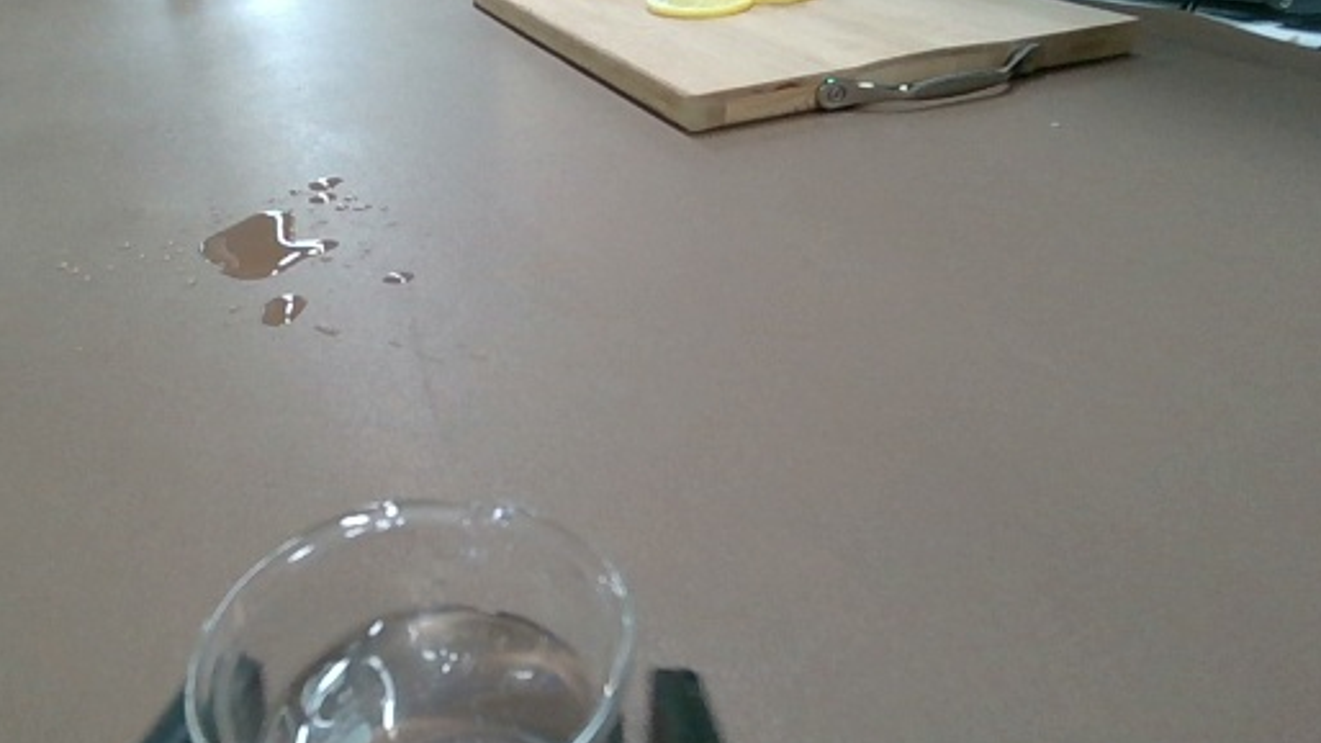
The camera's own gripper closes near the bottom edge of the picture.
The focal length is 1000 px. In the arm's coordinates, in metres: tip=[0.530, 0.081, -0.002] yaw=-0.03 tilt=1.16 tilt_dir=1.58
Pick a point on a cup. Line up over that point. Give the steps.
Cup: at (407, 680)
Going straight down, the gripper lands at: (455, 711)
Offset right in the picture ≈ -0.005 m
Offset up in the picture ≈ -0.005 m, ignoring height (the point only appears above the landing spot because of the viewpoint)
Picture right, in the arm's axes = (cos(yaw), sin(yaw)) = (cos(-0.03), sin(-0.03)) = (1.000, -0.030)
Picture up, in the arm's axes = (-sin(yaw), cos(yaw)) = (0.030, 1.000)
Move = offset right × picture right + offset up × picture up = -0.005 × (1.000, -0.030) + (-0.005) × (0.030, 1.000) = (-0.005, -0.005) m
New position = tip + move = (0.530, 0.081) + (-0.005, -0.005) = (0.525, 0.076) m
Distance to move = √((-0.005)² + (-0.005)²) = 0.007 m
Lined up before the move (within 0.02 m)? 0.007 < 0.02, so yes
